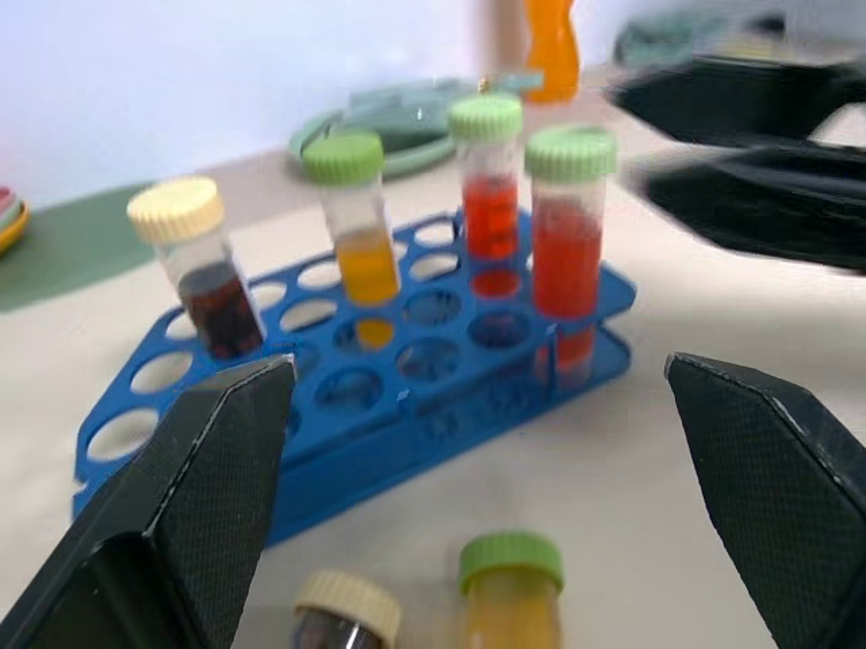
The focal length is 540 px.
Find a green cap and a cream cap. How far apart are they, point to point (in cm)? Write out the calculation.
Green cap: at (489, 553), depth ~ 17.1 cm
Cream cap: at (181, 208), depth ~ 19.9 cm
Difference in the image plane ~ 16.1 cm
Depth difference = 19.9 - 17.1 = 2.8 cm
Total distance = sqrt(difference in the image plane**2 + depth difference**2) = sqrt(16.1**2 + 2.8**2) = 16.3 cm
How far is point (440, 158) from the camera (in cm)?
50.6
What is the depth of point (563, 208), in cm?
20.2
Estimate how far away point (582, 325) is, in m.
0.233
